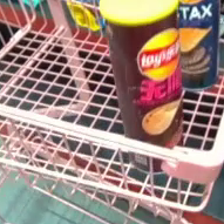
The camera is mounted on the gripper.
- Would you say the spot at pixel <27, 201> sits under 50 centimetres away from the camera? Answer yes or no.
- no
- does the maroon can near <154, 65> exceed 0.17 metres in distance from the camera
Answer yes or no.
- yes
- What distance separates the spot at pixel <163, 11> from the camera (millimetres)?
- Around 316 millimetres.
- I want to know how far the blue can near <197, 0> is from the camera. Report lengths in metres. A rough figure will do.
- Estimated at 0.46 metres.
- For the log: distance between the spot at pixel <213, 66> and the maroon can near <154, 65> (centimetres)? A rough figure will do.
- About 21 centimetres, straight-line.
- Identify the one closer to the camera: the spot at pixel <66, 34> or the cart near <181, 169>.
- The cart near <181, 169>, by the look of it.
